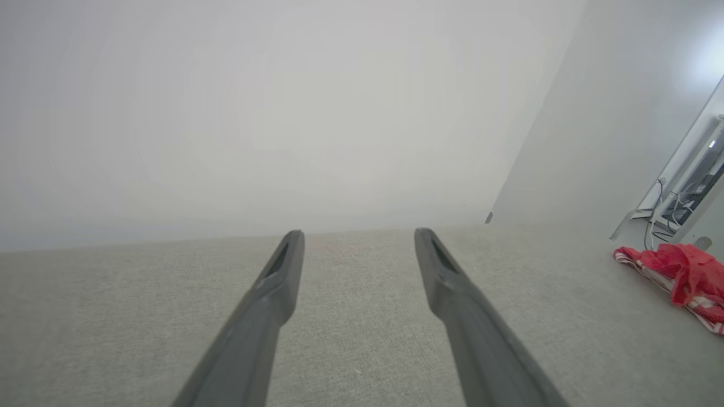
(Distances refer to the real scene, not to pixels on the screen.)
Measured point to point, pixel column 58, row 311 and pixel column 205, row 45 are 304 millimeters apart.
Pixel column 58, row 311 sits 206 millimeters from the camera.
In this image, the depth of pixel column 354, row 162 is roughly 500 millimeters.
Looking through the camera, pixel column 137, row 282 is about 245 millimeters away.
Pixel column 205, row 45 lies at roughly 329 millimeters from the camera.
